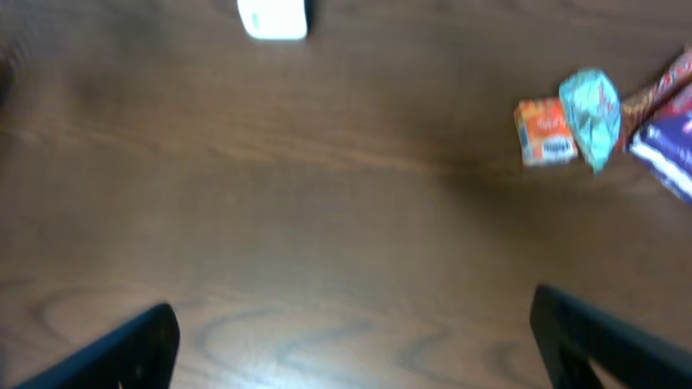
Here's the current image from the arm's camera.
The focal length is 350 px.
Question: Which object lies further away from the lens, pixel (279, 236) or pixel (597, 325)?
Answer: I think pixel (279, 236).

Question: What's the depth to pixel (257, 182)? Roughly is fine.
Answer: Roughly 18 inches from the viewpoint.

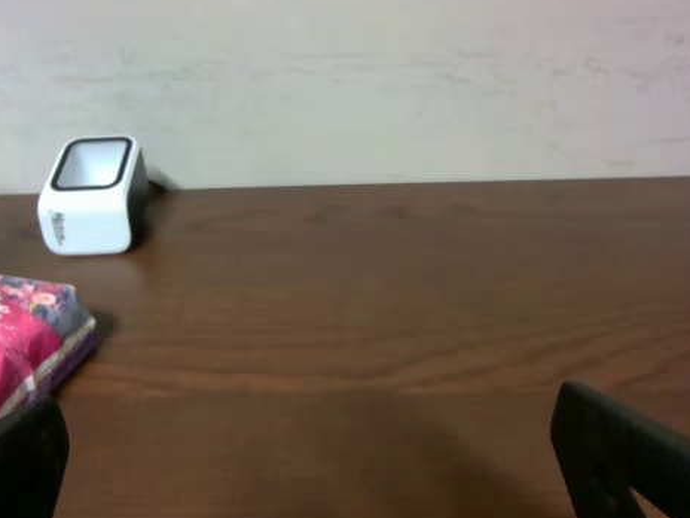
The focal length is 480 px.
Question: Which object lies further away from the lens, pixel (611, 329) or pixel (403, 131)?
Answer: I think pixel (403, 131).

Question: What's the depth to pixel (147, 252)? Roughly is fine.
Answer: Roughly 19 inches from the viewpoint.

